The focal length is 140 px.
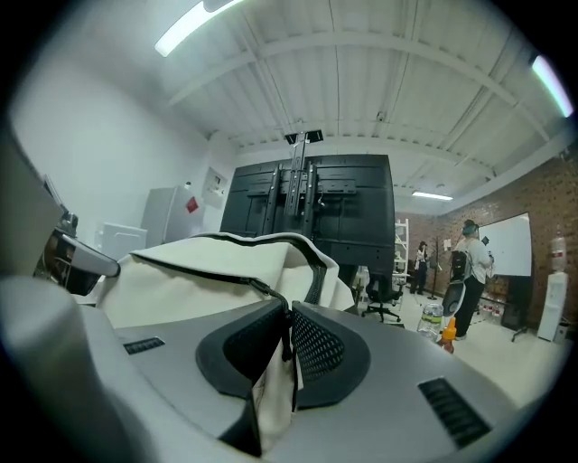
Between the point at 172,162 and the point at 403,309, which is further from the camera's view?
the point at 403,309

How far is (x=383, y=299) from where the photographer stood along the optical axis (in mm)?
1785

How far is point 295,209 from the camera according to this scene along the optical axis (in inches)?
28.76

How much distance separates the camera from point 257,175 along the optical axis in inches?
39.60

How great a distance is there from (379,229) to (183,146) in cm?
261.8

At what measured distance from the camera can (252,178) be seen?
102.2 cm

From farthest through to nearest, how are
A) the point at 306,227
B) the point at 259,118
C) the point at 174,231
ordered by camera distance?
the point at 259,118 > the point at 174,231 > the point at 306,227

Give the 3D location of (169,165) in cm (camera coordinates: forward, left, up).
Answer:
(143.9, 166.3, 94.1)

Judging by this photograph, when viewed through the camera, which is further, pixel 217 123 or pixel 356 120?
pixel 217 123

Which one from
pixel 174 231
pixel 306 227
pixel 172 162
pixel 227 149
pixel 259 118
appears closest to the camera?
pixel 306 227

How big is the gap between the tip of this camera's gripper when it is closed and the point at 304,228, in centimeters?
55.7

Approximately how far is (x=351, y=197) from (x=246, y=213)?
28.06 inches

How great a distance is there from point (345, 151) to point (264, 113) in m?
1.596

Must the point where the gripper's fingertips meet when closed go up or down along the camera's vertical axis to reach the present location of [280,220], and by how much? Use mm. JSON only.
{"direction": "up", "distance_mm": 125}

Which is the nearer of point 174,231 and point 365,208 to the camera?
point 365,208

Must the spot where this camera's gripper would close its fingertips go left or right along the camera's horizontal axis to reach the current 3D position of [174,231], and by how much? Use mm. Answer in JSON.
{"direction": "left", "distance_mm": 1180}

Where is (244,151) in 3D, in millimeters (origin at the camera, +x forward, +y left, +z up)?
(2473, 893, 1641)

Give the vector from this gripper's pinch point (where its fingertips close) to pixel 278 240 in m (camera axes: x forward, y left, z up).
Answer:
(0.115, 0.009, 0.040)

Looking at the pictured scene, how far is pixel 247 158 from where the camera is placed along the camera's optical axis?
265.0 cm

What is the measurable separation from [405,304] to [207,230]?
12.431ft

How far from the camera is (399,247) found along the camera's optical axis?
9.525 ft

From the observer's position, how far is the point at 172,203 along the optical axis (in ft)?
3.693

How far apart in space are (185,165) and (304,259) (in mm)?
2416

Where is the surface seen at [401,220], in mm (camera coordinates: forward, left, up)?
(3226, -3209, 343)

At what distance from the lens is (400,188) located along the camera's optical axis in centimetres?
302.7

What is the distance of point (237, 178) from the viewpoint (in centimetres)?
110.3

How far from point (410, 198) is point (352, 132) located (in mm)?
2883
